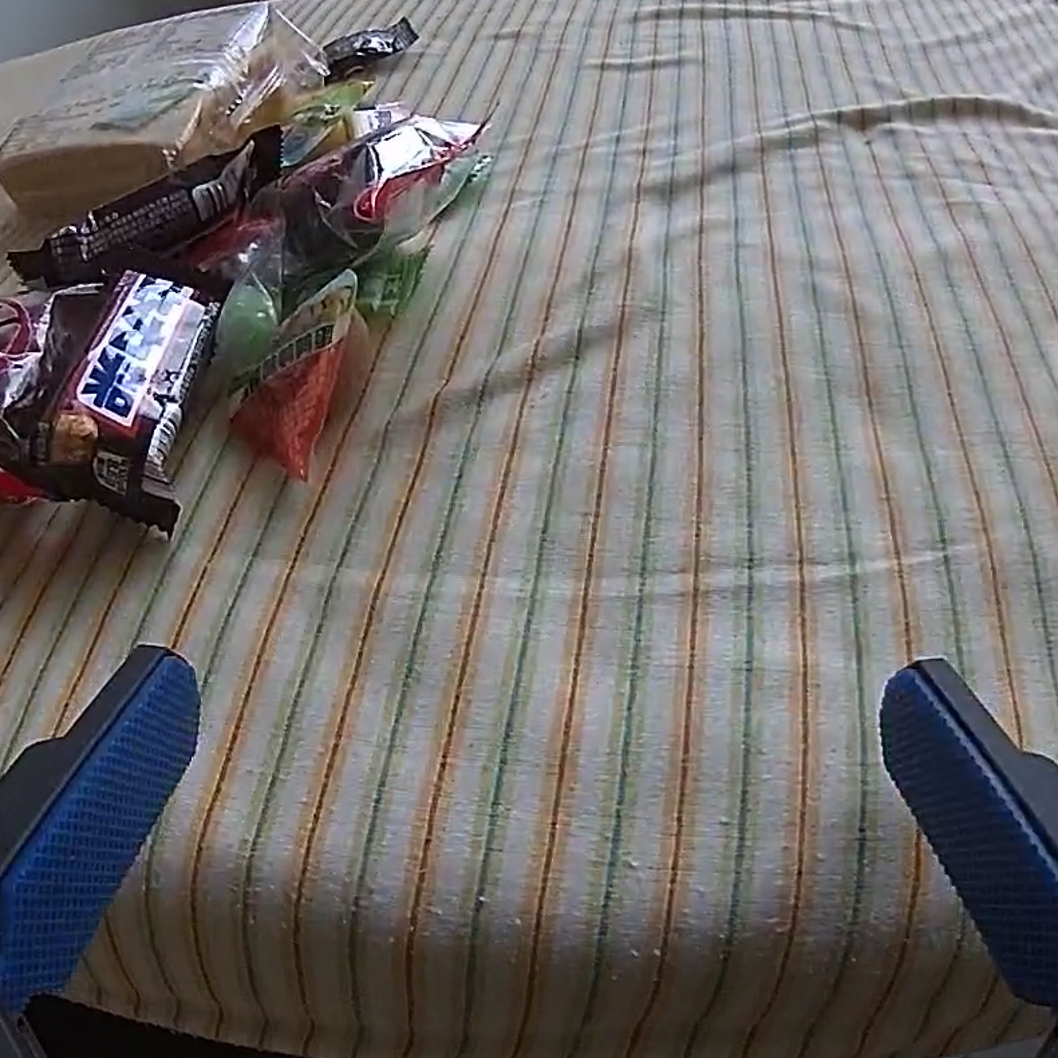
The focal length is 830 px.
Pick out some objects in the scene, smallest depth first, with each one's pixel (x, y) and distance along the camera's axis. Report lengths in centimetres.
1. red snack wrapper: [281, 411], 16.1 cm
2. dark snack package: [162, 216], 20.0 cm
3. dark snack package: [350, 54], 30.0 cm

